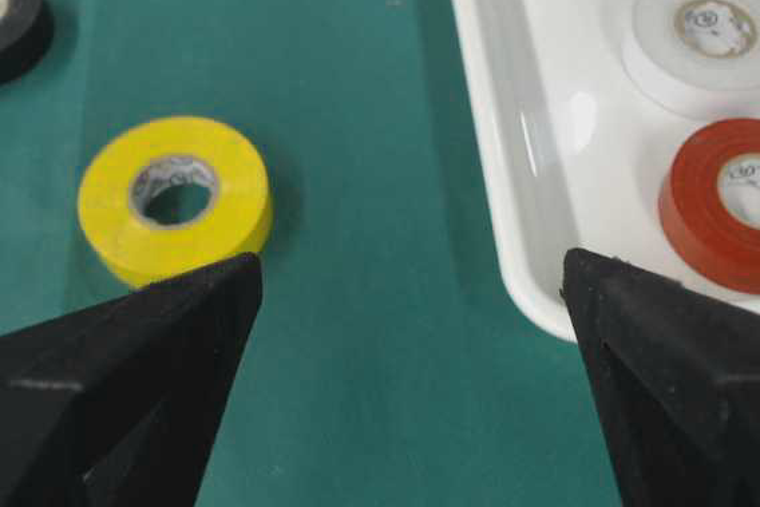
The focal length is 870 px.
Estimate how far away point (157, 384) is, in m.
0.110
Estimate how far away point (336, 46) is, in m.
0.401
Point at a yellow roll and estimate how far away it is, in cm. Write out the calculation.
Pixel: (177, 150)
Edge pixels: (80, 222), (265, 168)
Apparent size = sqrt((265 - 80)**2 + (222 - 168)**2) = 193 px
Real size ~ 7.2 cm
Depth = focal length * real size / apparent size = 870 * 7.2 / 193 = 32.5 cm
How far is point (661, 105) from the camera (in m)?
0.387
